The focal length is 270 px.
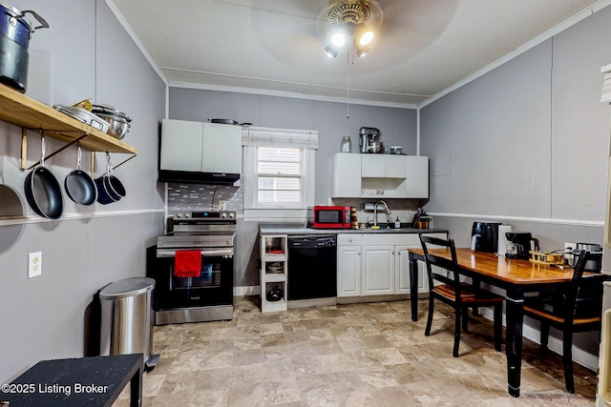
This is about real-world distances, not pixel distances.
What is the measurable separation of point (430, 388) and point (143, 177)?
3175 mm

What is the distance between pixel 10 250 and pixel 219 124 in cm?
253

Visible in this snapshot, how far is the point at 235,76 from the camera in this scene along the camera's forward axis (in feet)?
11.3

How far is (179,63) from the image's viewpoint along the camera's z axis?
123 inches

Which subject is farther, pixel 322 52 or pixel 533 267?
pixel 322 52

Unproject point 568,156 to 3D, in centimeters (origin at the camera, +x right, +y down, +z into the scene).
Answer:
(228, -40, 232)

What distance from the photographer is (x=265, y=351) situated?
239cm

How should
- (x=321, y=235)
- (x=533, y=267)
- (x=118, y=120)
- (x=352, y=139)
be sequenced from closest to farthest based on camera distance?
1. (x=118, y=120)
2. (x=533, y=267)
3. (x=321, y=235)
4. (x=352, y=139)

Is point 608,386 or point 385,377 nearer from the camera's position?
point 608,386

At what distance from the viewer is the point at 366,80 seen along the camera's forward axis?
3.50 m

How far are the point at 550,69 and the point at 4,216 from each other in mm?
4031

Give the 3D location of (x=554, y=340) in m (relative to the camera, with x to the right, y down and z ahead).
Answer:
(2.24, 1.24, 2.41)

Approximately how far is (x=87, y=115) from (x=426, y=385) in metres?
2.78

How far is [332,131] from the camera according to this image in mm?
4105

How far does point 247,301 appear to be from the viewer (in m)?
3.58

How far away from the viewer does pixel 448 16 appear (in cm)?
228

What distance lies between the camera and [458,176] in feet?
11.7

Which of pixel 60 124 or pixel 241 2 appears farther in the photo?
pixel 241 2

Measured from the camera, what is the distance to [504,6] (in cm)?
215

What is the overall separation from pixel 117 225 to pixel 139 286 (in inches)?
23.2

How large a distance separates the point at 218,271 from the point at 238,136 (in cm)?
170

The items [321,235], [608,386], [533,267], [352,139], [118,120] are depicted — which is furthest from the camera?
[352,139]

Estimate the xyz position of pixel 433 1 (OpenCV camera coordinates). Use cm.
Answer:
(100, -158, 209)
